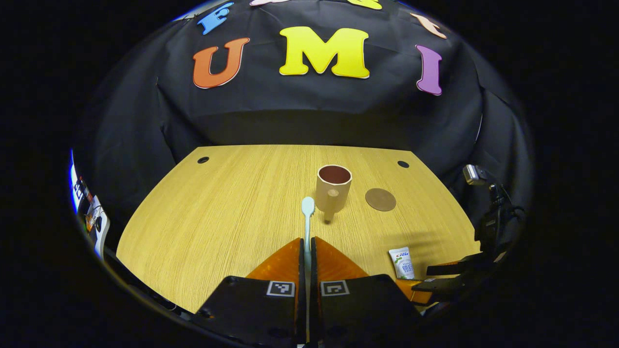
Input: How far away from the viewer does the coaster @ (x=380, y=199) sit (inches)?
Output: The depth is 14.5 inches.
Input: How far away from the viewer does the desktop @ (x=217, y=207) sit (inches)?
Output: The depth is 12.7 inches.
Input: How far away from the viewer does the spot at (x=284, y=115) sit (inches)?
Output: The depth is 21.2 inches.
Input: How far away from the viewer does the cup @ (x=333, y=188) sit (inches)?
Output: The depth is 11.3 inches.
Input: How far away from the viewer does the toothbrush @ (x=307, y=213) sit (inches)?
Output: The depth is 6.1 inches.
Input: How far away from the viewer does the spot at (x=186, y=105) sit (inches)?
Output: The depth is 18.1 inches.
